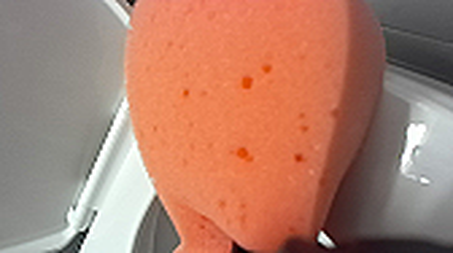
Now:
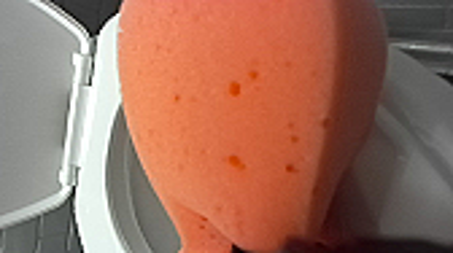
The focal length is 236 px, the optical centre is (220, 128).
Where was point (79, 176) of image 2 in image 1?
[94, 222]
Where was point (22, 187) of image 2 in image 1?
[20, 222]
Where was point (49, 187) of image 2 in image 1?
[54, 224]
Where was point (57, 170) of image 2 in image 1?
[68, 208]
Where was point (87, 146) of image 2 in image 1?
[115, 196]
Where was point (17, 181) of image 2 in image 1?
[15, 215]
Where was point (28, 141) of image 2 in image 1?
[41, 171]
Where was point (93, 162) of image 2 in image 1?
[118, 221]
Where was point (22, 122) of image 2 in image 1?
[40, 149]
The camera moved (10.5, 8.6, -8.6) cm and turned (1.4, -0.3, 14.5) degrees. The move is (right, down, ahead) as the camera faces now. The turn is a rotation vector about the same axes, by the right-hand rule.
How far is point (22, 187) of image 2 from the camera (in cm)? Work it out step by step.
In image 1: (20, 222)
Lens distortion: small
Corrected for the turn = (20, 222) rotated by (-1.4, 0.3, -14.5) degrees = (50, 276)
Shift in y = 276 - 187 = 89 px
Pixels from centre = 276 - 128 = 148 px
Depth = (focal length * move down - pixels from centre * move ahead) / shift = (236 * 8.6 - 148 * (-8.6)) / 89 = (2029.6 - (-1272.8)) / 89 = 3302.4 / 89 = 37.1 cm
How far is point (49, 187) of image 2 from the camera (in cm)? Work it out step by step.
In image 1: (54, 224)
Lens distortion: small
Corrected for the turn = (54, 224) rotated by (-1.4, 0.3, -14.5) degrees = (84, 269)
Shift in y = 269 - 187 = 82 px
Pixels from centre = 269 - 128 = 141 px
Depth = (focal length * move down - pixels from centre * move ahead) / shift = (236 * 8.6 - 141 * (-8.6)) / 82 = (2029.6 - (-1212.6)) / 82 = 3242.2 / 82 = 39.5 cm
